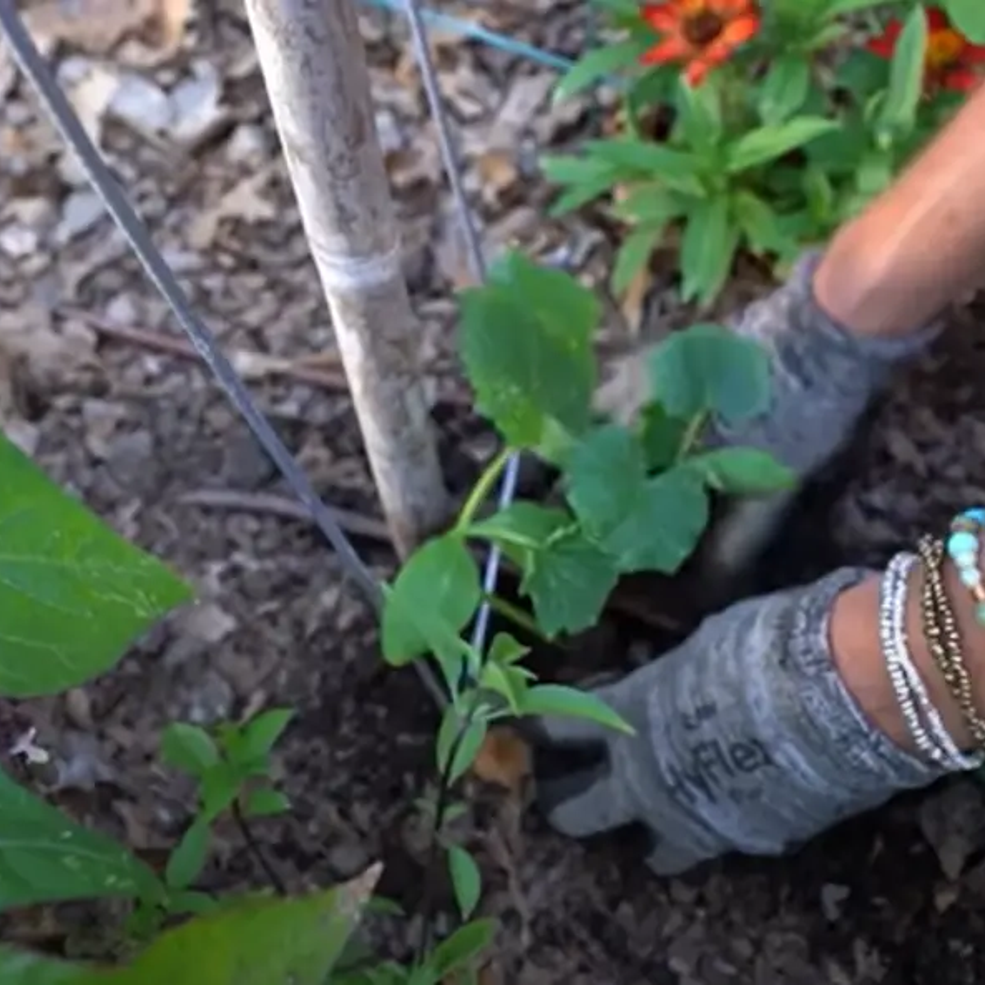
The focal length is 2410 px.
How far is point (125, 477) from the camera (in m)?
1.089
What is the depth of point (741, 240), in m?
1.111
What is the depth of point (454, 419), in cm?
108.7
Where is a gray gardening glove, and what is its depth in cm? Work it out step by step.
Pixel: (728, 739)
Edge pixels: (539, 796), (854, 705)
Apparent size = √((854 - 539)² + (796 - 705)²) = 328 px
Physical size ≈ 12.3 cm
Distance = focal length · physical size / apparent size = 2410 · 12.3 / 328 = 90.4 cm
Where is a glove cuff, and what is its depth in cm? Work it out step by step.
Pixel: (839, 708)
Edge pixels: (799, 595), (877, 803)
Apparent size = √((877 - 799)² + (803 - 595)²) = 222 px
Physical size ≈ 7.9 cm
Distance = focal length · physical size / apparent size = 2410 · 7.9 / 222 = 85.8 cm
